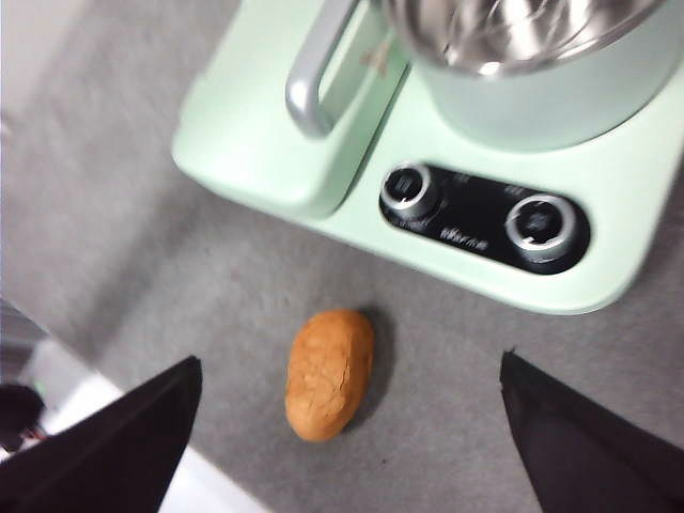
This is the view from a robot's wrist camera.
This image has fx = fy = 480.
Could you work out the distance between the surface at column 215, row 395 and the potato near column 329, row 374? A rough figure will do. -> about 14 cm
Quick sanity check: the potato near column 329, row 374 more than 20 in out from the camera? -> no
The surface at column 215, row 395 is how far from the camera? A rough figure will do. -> about 41 cm
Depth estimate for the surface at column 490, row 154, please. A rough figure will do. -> about 31 cm
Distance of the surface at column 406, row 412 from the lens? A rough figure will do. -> about 34 cm
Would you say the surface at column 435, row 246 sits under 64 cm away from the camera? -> yes
